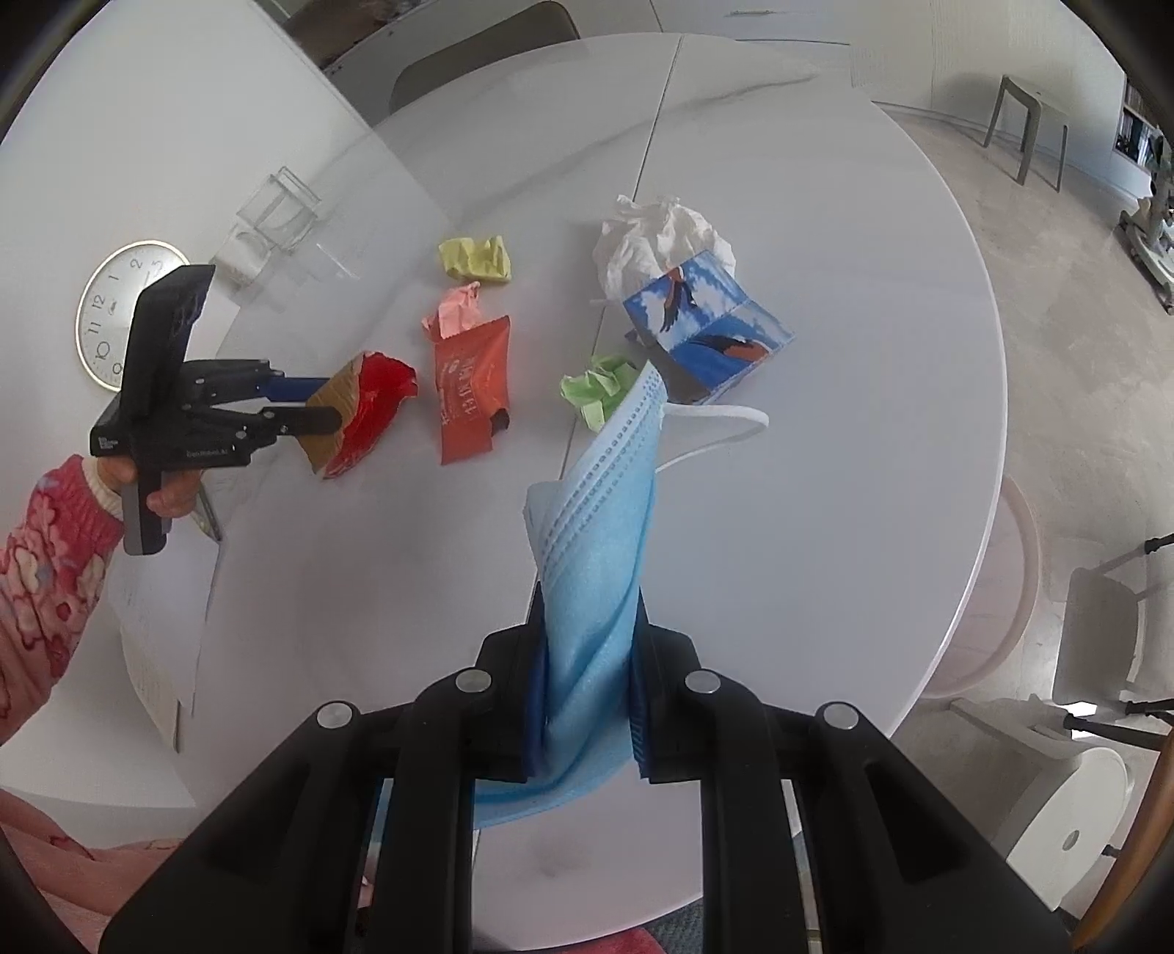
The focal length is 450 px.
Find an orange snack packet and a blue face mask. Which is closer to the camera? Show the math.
Orange snack packet: at (470, 390), depth ≈ 23.3 cm
Blue face mask: at (595, 558), depth ≈ 9.2 cm
Compare the depths: 9.2 < 23.3
Answer: blue face mask
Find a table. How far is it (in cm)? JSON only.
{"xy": [844, 514], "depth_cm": 16.9}
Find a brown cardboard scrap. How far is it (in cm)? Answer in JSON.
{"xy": [346, 389], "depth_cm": 24.7}
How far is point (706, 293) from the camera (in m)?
0.180
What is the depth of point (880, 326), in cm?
18.6
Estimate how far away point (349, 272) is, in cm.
39.5
